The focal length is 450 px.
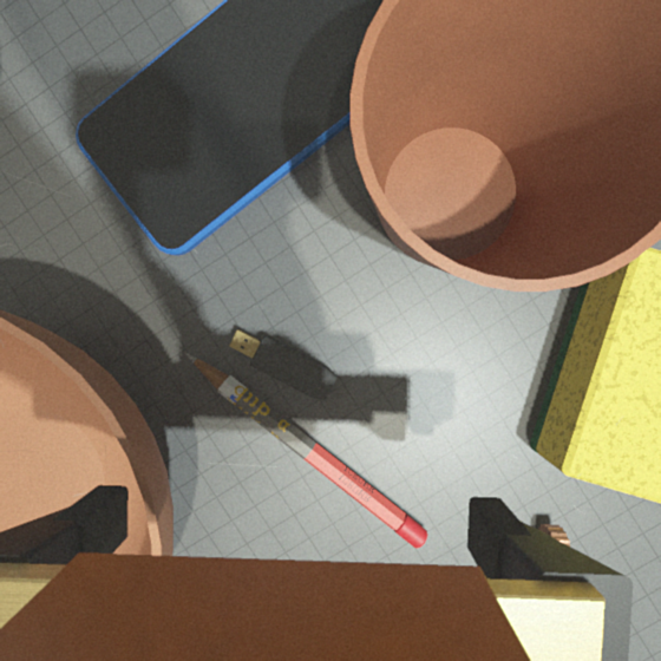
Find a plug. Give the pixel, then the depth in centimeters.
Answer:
(286,365), 19.7 centimeters

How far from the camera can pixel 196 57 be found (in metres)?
0.194

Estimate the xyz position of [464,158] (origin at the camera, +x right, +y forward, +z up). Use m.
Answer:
(0.059, 0.198, 0.076)

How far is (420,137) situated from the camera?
198 mm

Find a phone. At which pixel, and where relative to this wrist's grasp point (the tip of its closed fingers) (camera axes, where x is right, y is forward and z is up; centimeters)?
(226,112), offset (-3.5, 5.7, 15.2)

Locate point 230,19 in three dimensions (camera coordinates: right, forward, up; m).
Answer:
(-0.043, 0.193, 0.134)

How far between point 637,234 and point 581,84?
2.44 inches

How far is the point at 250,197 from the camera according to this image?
19.9cm

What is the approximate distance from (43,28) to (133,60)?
44mm

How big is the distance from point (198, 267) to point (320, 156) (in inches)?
2.96

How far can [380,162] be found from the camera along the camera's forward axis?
0.169 m

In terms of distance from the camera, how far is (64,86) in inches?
8.06

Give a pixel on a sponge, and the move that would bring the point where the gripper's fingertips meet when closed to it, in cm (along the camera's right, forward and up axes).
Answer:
(609, 385), offset (11.7, 3.3, 3.7)

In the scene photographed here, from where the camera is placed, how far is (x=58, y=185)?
0.680 ft

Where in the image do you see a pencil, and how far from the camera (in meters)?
(314, 455), 0.202 meters

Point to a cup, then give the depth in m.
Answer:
(514, 136), 0.185 m

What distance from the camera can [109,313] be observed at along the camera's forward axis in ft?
0.689

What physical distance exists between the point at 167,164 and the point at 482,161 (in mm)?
139

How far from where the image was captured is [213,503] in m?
0.214
